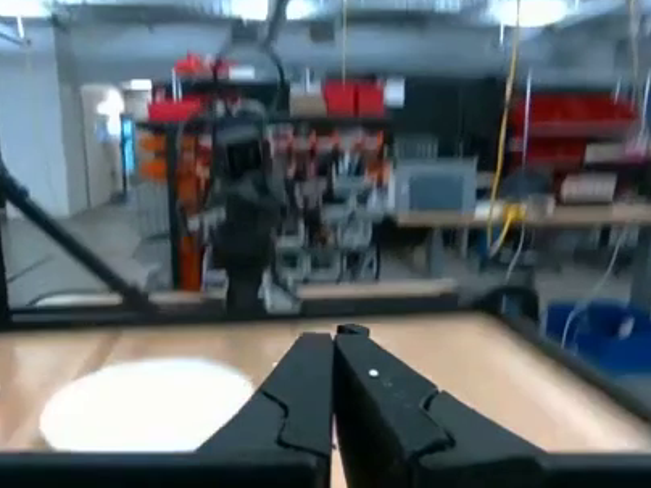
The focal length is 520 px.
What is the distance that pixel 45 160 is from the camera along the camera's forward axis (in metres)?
4.417

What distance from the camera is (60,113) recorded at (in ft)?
14.477

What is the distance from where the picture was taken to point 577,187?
2657mm

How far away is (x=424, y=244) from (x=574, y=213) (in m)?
0.683

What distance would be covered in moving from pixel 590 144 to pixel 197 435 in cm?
422.5

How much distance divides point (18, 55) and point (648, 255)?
486.7 cm

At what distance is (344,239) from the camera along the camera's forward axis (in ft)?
7.543

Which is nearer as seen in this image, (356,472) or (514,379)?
(356,472)

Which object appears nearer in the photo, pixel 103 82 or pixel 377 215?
pixel 377 215

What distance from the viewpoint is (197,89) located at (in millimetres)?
3623

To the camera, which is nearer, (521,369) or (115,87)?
(521,369)

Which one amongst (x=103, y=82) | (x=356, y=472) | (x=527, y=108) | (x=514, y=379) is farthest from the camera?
(x=103, y=82)

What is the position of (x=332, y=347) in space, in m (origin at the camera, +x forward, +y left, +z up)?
(0.091, -0.001, -0.018)

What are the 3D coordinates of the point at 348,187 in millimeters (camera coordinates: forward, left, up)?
(2298, -94, 243)

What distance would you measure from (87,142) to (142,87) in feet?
2.254

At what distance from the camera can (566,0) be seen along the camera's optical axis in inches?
180.84

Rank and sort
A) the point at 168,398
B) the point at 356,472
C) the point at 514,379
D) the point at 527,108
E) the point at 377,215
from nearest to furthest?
the point at 356,472 → the point at 168,398 → the point at 514,379 → the point at 377,215 → the point at 527,108

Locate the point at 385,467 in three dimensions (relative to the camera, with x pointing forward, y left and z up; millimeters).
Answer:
(67, -8, -29)

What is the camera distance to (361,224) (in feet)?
7.476

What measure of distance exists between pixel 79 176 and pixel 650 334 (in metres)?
4.279

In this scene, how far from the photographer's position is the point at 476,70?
462.4 centimetres

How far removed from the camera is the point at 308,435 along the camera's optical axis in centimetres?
6.1

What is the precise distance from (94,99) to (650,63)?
4.797m
